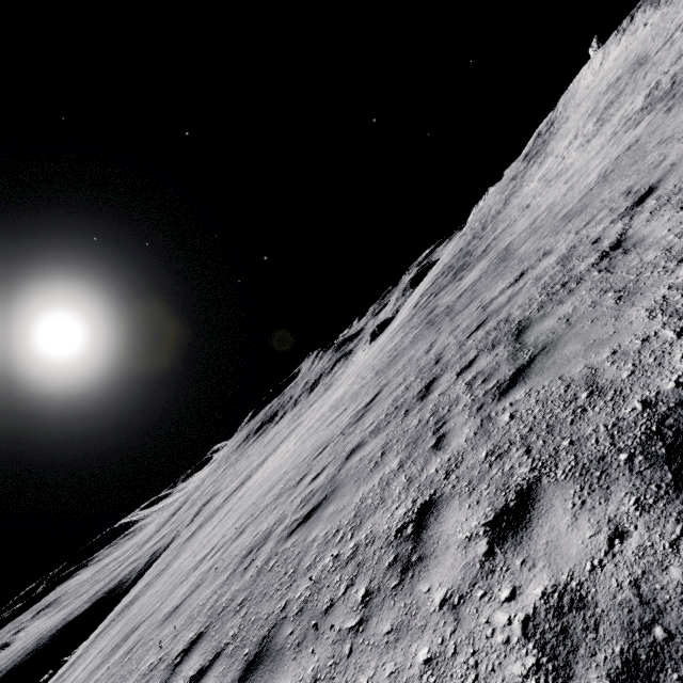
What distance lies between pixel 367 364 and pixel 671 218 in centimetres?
1957

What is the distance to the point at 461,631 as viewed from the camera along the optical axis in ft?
6.89

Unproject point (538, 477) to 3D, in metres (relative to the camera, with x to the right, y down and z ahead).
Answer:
(1.57, 1.08, 2.72)

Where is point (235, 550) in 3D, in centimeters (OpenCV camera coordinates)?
(-235, 462, 757)

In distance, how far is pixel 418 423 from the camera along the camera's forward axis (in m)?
5.79

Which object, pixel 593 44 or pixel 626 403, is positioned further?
pixel 593 44

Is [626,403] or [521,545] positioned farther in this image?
[626,403]

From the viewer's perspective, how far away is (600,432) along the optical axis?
2.64 metres

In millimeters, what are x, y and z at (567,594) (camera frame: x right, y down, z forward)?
(1215, 1365, 1839)

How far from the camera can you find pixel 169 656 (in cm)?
506

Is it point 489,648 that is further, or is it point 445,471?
point 445,471

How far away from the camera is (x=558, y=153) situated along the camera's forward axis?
125 feet

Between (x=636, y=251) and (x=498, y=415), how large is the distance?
11.8 feet

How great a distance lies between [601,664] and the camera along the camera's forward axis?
4.92ft

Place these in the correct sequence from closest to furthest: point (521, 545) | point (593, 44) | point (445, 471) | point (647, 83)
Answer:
1. point (521, 545)
2. point (445, 471)
3. point (647, 83)
4. point (593, 44)

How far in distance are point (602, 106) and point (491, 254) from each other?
28.4 meters

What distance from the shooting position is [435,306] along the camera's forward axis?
781 inches

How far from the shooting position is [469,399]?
16.6ft

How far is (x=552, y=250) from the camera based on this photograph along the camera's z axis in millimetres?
9531

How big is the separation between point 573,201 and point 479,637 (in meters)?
15.9

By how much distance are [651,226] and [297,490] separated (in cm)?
846

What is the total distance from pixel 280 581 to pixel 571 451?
3.95 meters

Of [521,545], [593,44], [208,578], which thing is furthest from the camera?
[593,44]
